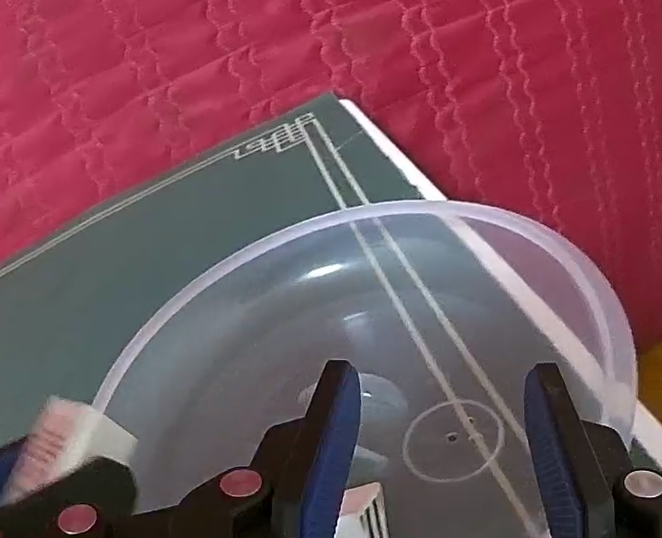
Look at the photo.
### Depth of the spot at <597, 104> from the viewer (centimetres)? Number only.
66.8

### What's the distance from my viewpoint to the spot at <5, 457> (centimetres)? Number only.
13.7

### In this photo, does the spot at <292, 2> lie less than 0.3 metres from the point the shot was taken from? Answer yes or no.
no

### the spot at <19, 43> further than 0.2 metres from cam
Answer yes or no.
yes

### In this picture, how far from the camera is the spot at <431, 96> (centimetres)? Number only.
62.2

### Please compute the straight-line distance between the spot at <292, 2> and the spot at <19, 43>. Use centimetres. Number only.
31.0

